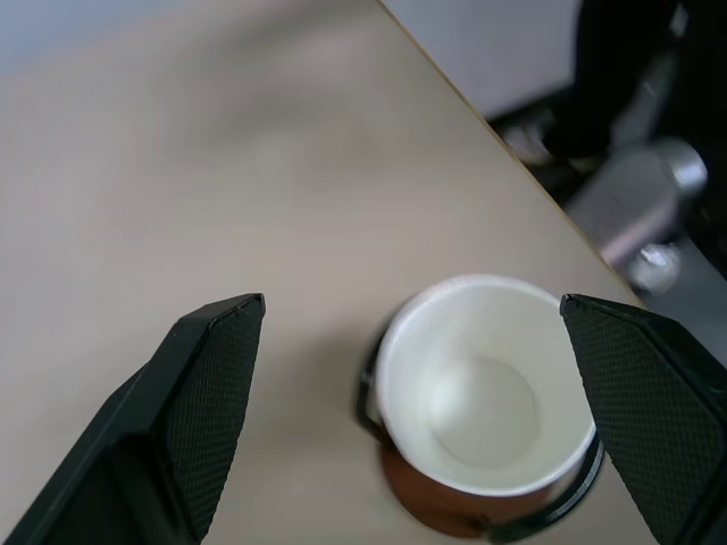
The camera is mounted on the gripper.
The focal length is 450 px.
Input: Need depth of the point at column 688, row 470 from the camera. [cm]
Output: Somewhere near 6.4 cm.
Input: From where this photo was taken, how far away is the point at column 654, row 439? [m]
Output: About 0.072 m.
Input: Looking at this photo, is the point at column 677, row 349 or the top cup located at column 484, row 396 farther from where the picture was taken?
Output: It would be the top cup located at column 484, row 396.
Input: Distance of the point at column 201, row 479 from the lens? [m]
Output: Depth: 0.069 m.
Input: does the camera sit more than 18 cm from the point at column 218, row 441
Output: Nope.
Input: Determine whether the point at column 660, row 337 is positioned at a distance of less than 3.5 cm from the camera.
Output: Nope.
